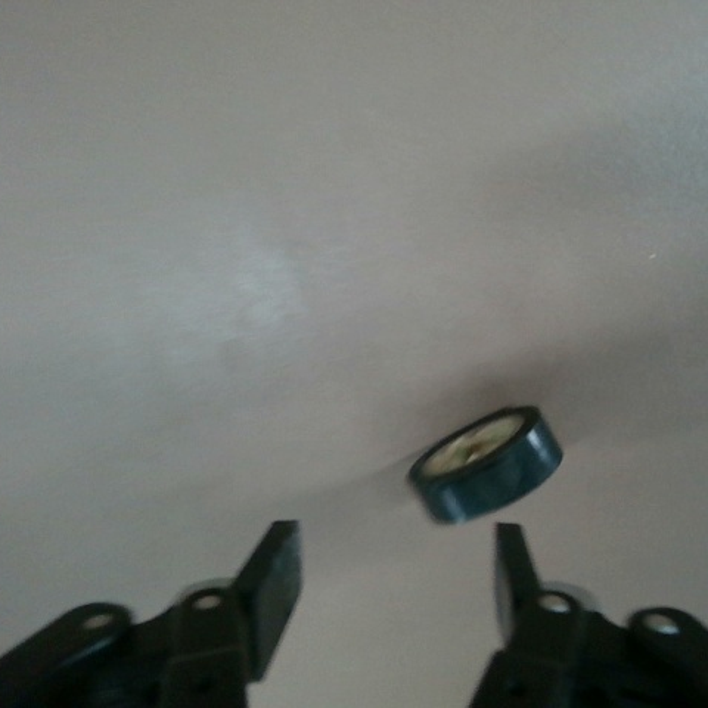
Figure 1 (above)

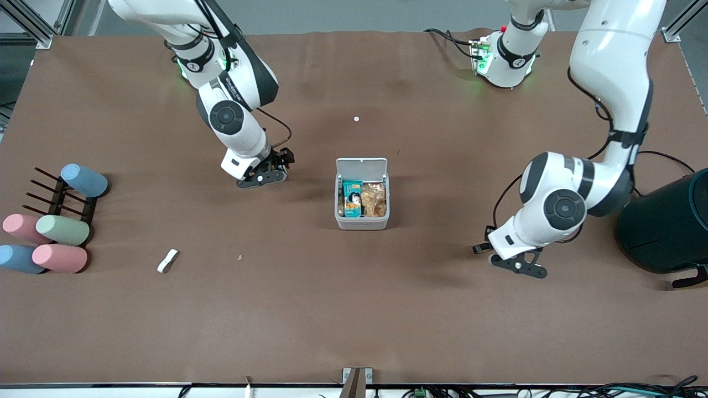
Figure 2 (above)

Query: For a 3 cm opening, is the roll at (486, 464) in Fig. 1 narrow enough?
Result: No.
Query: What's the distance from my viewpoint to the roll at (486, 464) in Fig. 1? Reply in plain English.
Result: Close to 19.2 cm.
